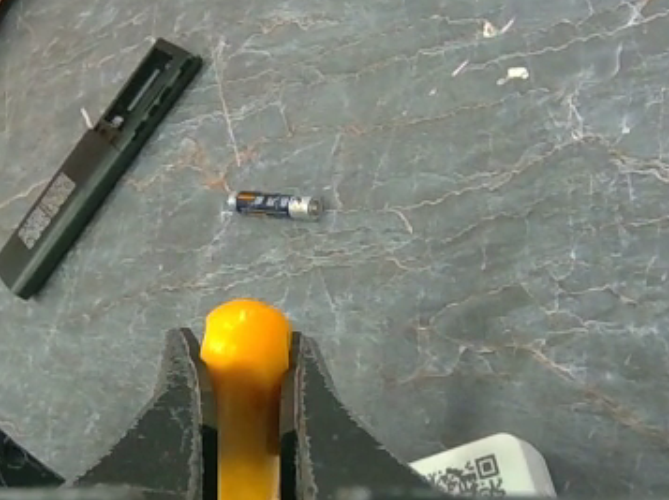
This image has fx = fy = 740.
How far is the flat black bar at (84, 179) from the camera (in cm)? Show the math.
Physical span ≈ 14.8 cm
Endpoints: (8, 286), (180, 48)
Apparent span = sqrt((180 - 8)^2 + (286 - 48)^2) = 294 px
Depth = focal length * physical span / apparent span = 740 * 14.8 / 294 = 37.3 cm
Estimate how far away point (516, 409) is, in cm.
21.2
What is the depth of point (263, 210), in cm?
29.4
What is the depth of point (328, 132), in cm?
29.9
